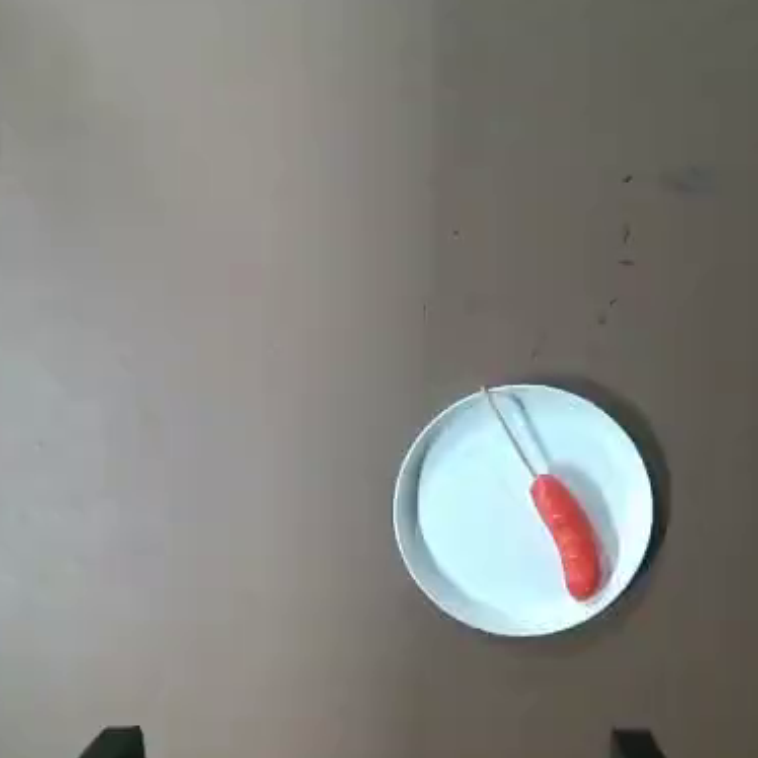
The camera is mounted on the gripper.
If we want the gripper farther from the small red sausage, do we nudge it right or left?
left

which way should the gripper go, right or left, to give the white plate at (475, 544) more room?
left

